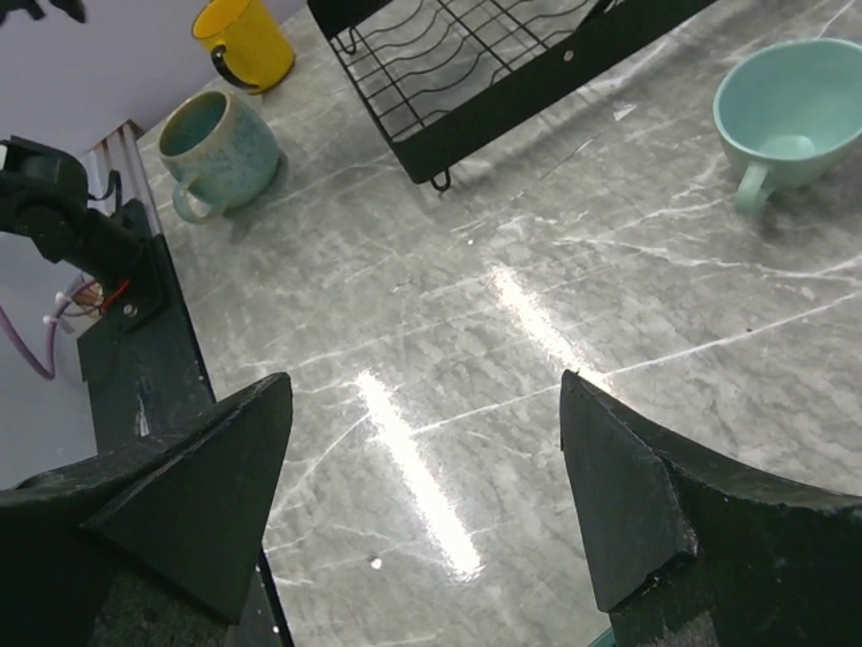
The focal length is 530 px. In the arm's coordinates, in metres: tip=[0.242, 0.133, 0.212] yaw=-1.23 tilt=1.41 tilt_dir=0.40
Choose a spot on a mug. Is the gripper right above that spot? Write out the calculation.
Mug: at (788, 104)
Going straight down, the gripper lands at: (558, 511)
Error right in the image ~ 0.182 m
Error up in the image ~ 0.236 m
Image right, in the arm's axes = (cos(yaw), sin(yaw)) = (cos(-1.23), sin(-1.23)) = (0.334, -0.942)
Image up, in the arm's axes = (-sin(yaw), cos(yaw)) = (0.942, 0.334)
Move = error right * image right + error up * image up = 0.182 * (0.334, -0.942) + 0.236 * (0.942, 0.334) = (0.283, -0.093) m
New position = tip + move = (0.242, 0.133) + (0.283, -0.093) = (0.525, 0.040) m
Distance to move = sqrt(0.283**2 + (-0.093)**2) = 0.298 m
Lined up (within 0.02 m)? 0.298 >= 0.02, so no
